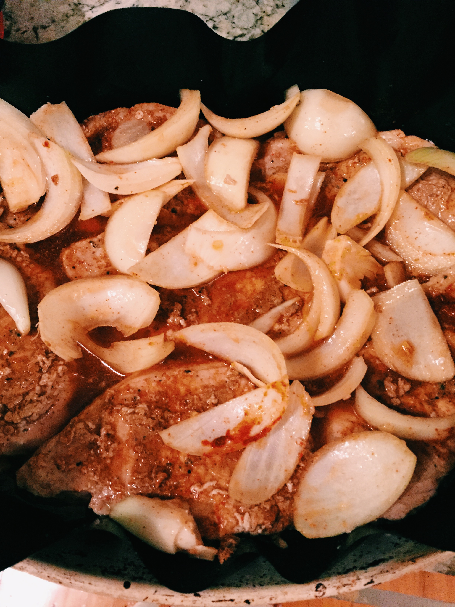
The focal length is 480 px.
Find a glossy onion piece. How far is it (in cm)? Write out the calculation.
Position in the image: (230, 422)
Edges: (169, 446), (287, 399)
Size in pixels = √((287 − 169)² + (446 − 399)²) = 127 px
Real size ≈ 6.2 cm
Depth = focal length × real size ÷ size in pixels = 480 × 6.2 ÷ 127 = 23.4 cm
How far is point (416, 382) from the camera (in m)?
0.25
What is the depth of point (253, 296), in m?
0.26
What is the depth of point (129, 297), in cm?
24.7
